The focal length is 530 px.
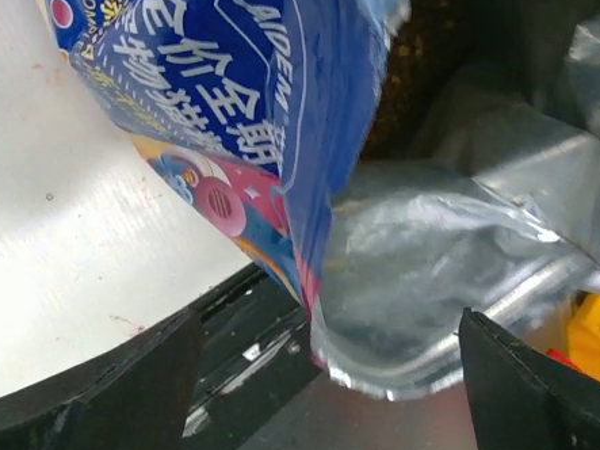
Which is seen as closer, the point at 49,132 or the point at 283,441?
the point at 49,132

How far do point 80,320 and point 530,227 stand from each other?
297 mm

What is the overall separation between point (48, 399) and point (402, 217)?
0.174 metres

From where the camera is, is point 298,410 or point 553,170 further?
point 298,410

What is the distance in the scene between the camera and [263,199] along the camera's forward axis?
0.218m

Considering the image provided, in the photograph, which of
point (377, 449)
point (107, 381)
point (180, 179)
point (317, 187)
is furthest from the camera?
point (377, 449)

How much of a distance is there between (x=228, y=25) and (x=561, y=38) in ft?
0.408

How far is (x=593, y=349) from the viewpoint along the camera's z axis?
807 mm

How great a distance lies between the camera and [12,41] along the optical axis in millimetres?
324

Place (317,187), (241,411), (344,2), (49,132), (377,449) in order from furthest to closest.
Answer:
(377,449) > (241,411) > (49,132) > (317,187) > (344,2)

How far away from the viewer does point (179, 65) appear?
190 millimetres

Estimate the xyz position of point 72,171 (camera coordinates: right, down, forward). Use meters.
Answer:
(-0.144, -0.033, 0.354)

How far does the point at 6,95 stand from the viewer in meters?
0.326

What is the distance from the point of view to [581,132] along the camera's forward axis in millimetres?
201

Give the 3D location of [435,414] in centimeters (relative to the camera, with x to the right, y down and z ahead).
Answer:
(17.2, 24.1, 64.8)

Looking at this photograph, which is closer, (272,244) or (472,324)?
(472,324)

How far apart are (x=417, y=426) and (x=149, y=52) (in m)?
0.569

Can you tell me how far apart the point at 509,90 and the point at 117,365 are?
8.15 inches

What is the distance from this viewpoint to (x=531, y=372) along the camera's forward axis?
3.69 inches

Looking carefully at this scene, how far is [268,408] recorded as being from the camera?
0.481 m

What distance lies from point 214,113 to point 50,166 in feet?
0.631

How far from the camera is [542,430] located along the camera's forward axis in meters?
0.081

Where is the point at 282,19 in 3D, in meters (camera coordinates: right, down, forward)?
(-0.005, -0.056, 0.151)
